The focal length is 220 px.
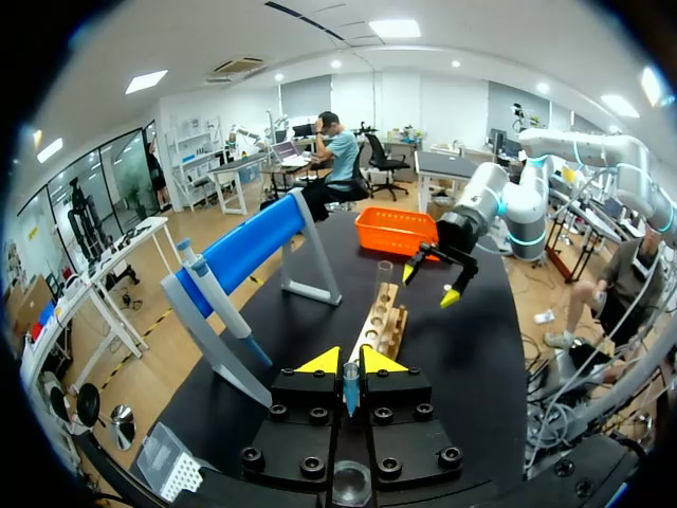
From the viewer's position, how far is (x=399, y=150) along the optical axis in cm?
349.8

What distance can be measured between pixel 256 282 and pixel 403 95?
4858mm

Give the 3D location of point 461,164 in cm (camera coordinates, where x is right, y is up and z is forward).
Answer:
(121.5, 109.3, 205.3)

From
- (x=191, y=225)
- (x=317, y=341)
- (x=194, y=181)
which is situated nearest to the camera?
(x=317, y=341)

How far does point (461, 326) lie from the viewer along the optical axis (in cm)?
45.8

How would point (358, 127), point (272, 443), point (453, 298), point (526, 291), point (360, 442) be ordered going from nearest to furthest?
point (272, 443)
point (360, 442)
point (453, 298)
point (526, 291)
point (358, 127)

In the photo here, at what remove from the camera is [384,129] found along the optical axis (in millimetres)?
4489

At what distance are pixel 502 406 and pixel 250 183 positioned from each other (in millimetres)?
5168

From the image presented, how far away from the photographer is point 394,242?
0.672 m

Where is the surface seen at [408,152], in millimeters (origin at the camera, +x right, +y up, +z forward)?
(1029, 1960, 3488)

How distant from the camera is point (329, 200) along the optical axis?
199.1 centimetres

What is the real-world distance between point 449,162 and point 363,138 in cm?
237.7

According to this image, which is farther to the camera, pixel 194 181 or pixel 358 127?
pixel 358 127

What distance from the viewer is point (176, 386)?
97.2 cm

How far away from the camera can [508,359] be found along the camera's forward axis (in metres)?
0.369

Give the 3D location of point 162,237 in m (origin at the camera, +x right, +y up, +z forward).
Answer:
(-3.031, 0.447, 2.680)

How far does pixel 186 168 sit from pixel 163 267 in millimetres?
2399

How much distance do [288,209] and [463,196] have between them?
37.5cm

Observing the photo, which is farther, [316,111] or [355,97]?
[316,111]

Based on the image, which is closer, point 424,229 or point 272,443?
point 272,443

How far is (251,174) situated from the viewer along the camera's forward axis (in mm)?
4501

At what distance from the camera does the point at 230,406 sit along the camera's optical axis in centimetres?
31.8

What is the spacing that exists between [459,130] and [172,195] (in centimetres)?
629.8
